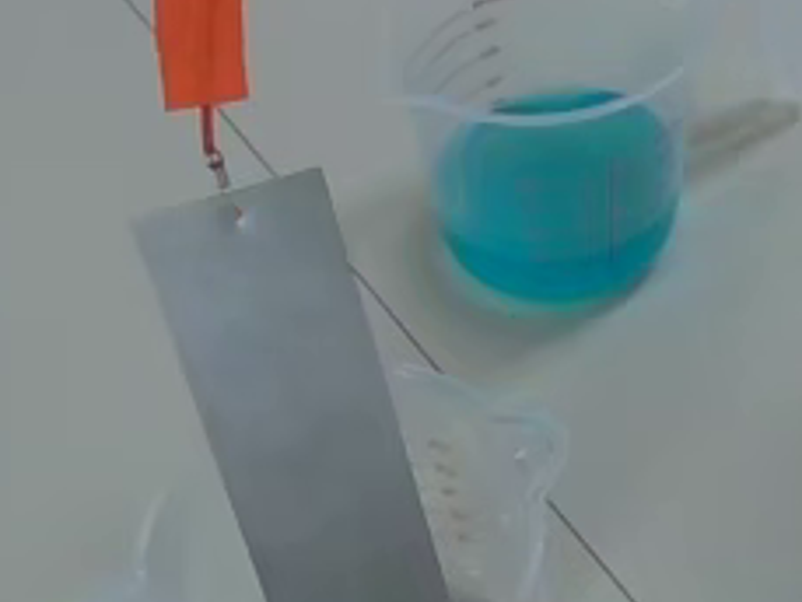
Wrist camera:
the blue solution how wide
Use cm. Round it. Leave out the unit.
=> 7
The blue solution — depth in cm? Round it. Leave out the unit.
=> 42
